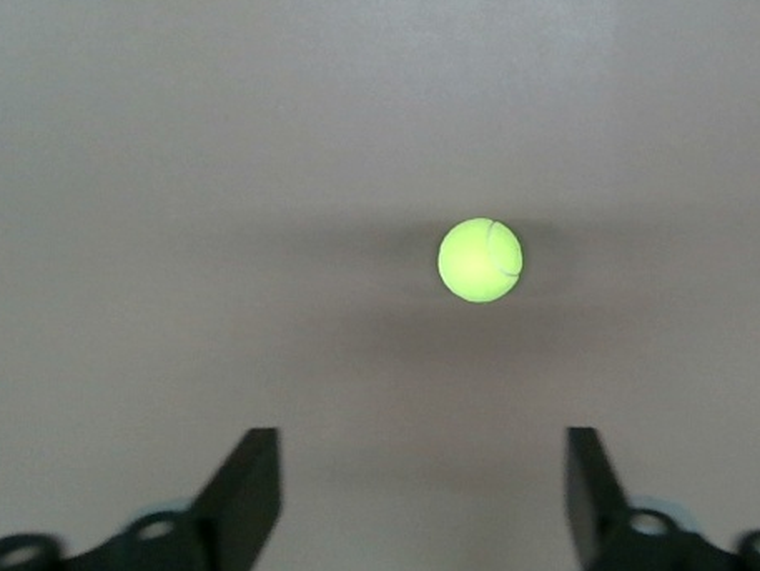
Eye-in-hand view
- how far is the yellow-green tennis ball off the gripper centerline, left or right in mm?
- 24 mm right
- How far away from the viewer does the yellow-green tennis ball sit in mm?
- roughly 475 mm
